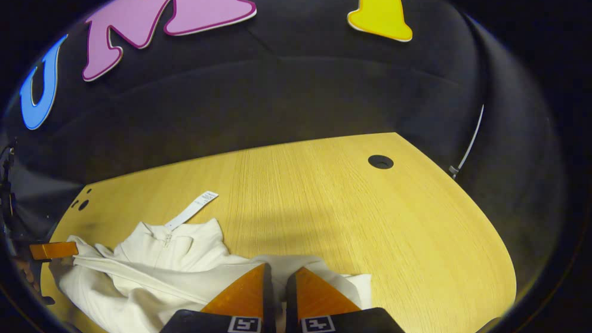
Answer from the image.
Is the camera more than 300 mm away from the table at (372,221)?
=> no
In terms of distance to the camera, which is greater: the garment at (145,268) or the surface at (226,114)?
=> The surface at (226,114) is the farther one.
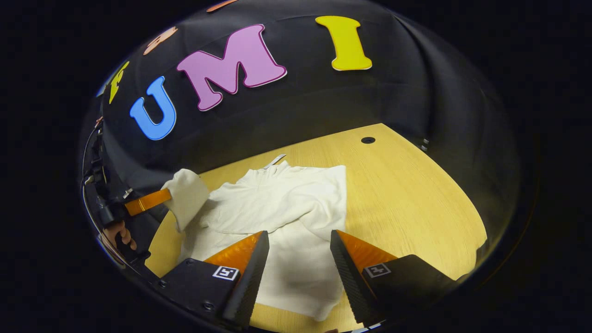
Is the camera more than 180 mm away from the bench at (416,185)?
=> yes
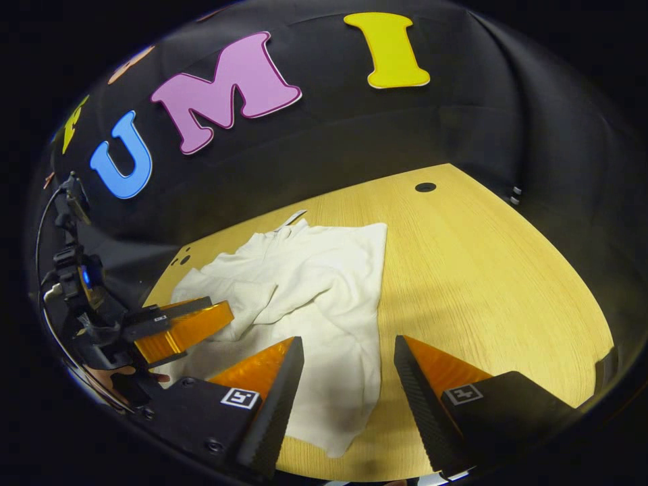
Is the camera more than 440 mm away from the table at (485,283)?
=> no
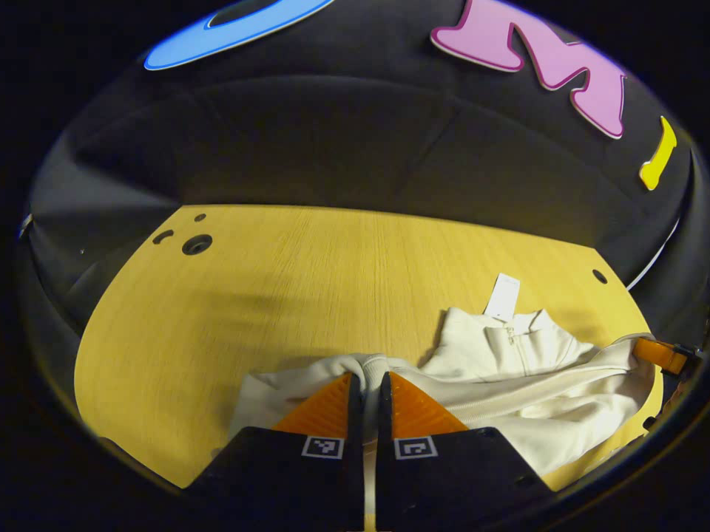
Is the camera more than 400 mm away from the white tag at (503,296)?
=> no
